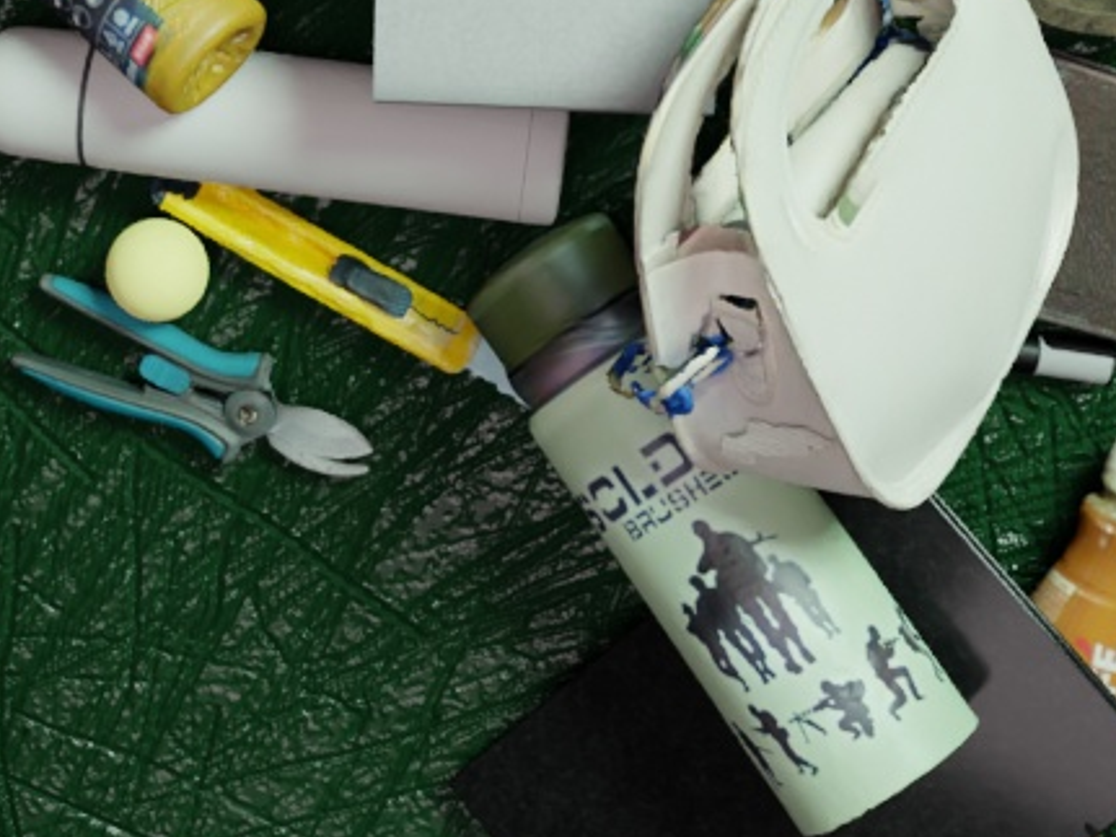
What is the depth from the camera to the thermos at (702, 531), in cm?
87.6
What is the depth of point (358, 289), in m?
0.92
